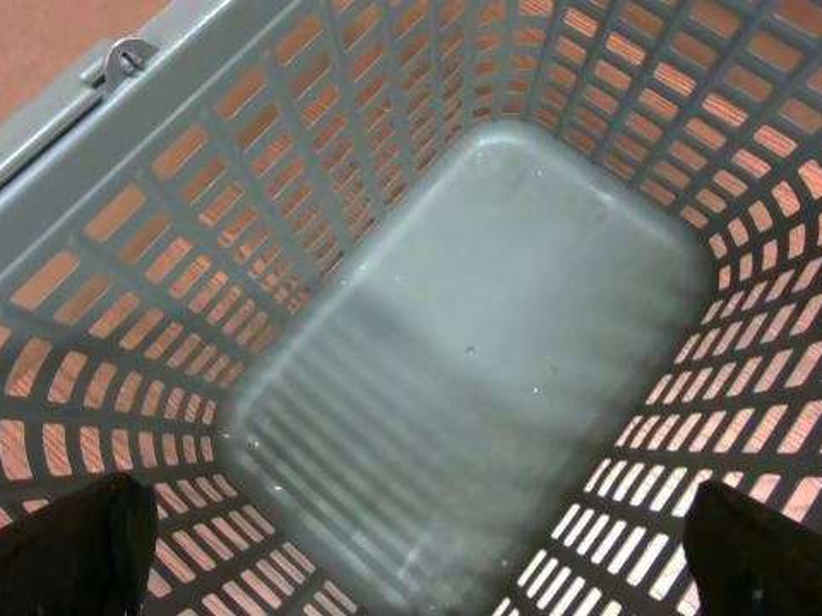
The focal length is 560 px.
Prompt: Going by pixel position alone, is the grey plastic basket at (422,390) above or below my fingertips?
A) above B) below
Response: A)

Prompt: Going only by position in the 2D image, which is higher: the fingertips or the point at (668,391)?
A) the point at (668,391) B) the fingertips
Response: A)

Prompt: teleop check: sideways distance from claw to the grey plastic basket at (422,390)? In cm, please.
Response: Right: 0.7 cm

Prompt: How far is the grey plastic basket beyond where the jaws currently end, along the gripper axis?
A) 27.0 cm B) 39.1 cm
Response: A)

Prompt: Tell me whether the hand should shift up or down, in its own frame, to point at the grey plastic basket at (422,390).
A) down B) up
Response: A)

